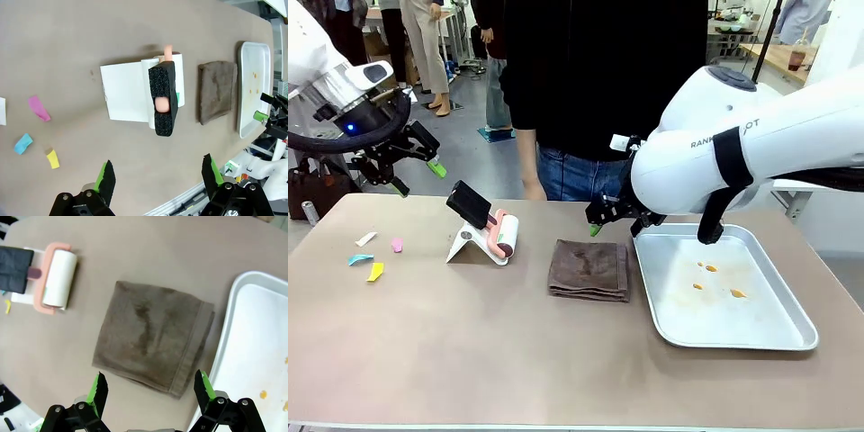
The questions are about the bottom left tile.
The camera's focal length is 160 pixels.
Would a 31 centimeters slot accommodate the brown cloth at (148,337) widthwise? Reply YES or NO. YES
